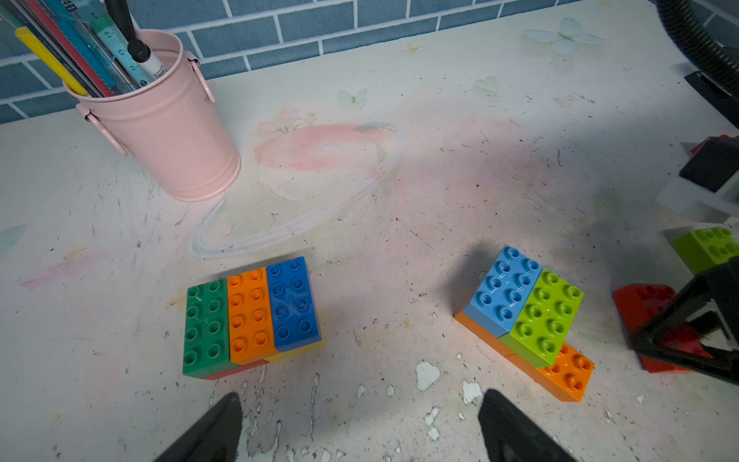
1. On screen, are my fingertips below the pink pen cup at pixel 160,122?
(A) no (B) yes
(B)
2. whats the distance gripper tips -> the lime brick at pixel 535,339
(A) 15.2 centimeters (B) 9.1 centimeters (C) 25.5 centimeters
(A)
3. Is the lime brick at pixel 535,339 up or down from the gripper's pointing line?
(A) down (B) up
(A)
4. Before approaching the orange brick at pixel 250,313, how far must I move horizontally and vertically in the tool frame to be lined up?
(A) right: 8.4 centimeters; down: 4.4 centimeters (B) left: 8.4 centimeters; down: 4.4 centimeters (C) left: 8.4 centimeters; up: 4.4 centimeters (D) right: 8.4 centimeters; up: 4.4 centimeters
(B)
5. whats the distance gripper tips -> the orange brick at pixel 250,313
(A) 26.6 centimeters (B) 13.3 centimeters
(B)
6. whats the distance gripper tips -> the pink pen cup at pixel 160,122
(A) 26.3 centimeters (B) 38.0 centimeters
(A)
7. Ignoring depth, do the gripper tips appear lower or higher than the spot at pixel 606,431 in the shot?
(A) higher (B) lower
(A)
